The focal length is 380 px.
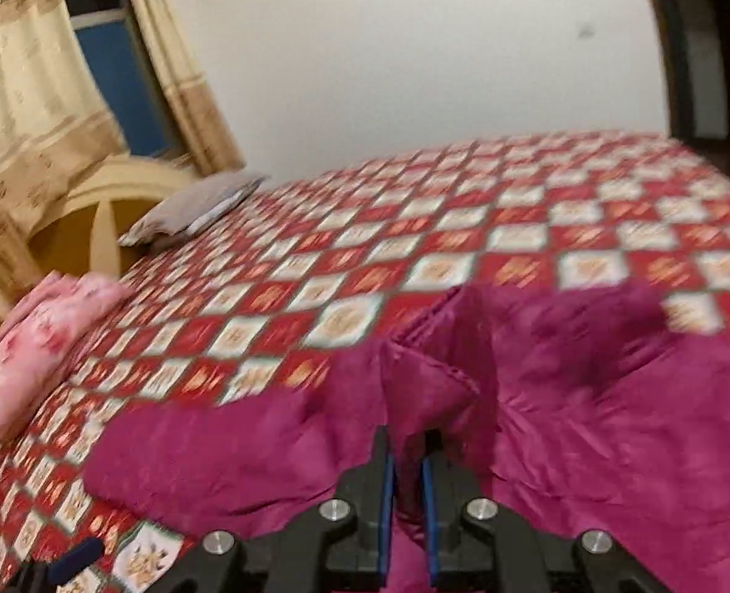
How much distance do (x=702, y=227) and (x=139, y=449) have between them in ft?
2.697

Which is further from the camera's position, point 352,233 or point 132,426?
point 352,233

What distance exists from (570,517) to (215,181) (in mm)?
1656

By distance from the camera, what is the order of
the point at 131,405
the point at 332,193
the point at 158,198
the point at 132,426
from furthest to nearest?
the point at 158,198, the point at 332,193, the point at 131,405, the point at 132,426

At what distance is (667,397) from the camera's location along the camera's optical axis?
0.208 metres

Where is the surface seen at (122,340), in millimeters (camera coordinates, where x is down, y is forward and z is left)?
(81, 724, 554)

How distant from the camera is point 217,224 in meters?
1.354

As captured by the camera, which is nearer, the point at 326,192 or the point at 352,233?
the point at 352,233

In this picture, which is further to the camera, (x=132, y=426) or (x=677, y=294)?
(x=132, y=426)

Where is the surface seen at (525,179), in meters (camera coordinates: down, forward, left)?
(-0.259, 0.726, -0.334)

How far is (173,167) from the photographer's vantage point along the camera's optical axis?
164.8 cm

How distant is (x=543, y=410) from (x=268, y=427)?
228mm

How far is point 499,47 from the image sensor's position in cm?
161.0

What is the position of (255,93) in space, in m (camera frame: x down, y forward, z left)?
(-1.291, 2.064, 0.708)

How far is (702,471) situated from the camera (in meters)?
0.149

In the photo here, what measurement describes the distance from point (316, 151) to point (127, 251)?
129.8 centimetres

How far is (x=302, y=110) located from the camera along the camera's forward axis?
2.080m

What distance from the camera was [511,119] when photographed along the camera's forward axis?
5.944 ft

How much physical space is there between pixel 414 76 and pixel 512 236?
1.741 meters

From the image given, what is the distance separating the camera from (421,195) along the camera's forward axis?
804 mm

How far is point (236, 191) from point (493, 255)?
132.0 centimetres

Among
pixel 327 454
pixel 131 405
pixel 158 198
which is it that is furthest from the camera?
pixel 158 198

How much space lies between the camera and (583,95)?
159.8 cm
